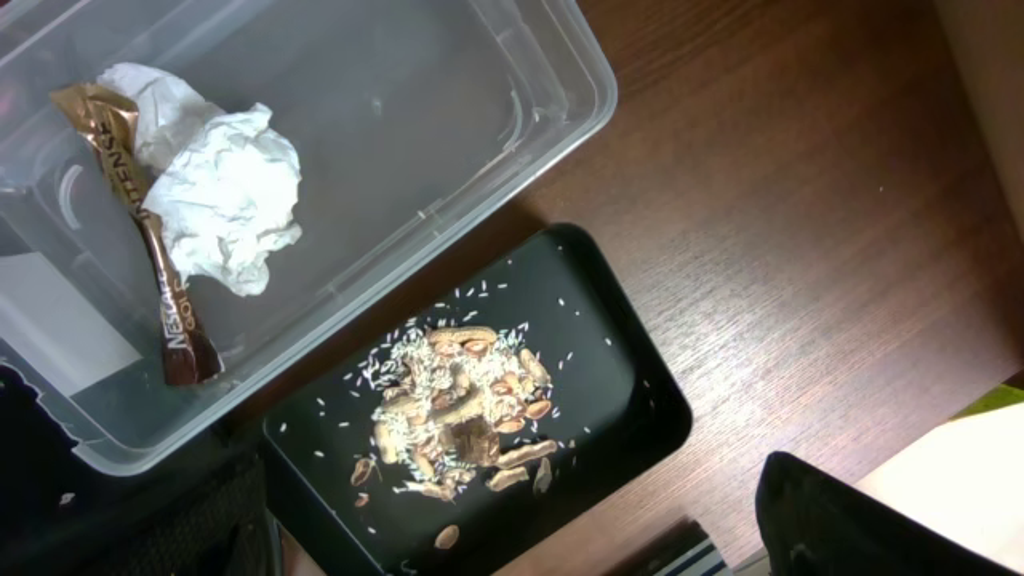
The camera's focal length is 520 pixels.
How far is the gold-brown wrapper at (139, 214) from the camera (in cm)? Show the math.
Actual span ≈ 17.1 cm
Endpoints: (86, 84), (206, 377)
Apparent span = √((206 − 86)² + (377 − 84)²) = 317 px
Distance from the camera = focal length × actual span / apparent span = 520 × 17.1 / 317 = 28.1 cm
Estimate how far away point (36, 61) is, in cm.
30.7
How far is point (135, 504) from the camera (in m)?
0.07
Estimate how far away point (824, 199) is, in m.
0.40
